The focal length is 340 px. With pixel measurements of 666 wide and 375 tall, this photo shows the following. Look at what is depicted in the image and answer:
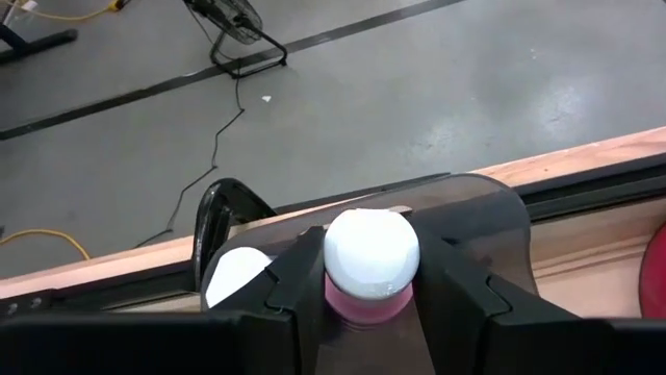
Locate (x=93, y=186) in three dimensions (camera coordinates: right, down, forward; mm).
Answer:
(-1114, -15, 1537)

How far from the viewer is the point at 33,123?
1878 mm

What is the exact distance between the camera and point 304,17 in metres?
1.701

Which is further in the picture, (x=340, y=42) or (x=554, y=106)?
(x=340, y=42)

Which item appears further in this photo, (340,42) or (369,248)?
(340,42)

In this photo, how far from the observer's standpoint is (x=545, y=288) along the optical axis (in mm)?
186

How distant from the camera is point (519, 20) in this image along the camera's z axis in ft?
4.471

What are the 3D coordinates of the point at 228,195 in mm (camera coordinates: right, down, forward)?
(-73, 3, 232)

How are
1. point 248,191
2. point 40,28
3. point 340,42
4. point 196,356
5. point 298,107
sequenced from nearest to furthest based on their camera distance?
point 196,356, point 248,191, point 298,107, point 340,42, point 40,28

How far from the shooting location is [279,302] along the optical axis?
2.44 inches

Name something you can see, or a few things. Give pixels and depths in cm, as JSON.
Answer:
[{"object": "pink paint bottle", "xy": [372, 273], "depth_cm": 8.8}]

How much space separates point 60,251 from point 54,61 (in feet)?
4.633

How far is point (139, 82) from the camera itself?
1.794 metres

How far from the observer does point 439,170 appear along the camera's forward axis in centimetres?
115.6

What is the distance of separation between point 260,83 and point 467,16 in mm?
961

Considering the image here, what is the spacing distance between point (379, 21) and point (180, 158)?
3.622 feet

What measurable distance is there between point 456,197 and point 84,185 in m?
1.870

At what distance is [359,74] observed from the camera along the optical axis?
4.728 feet
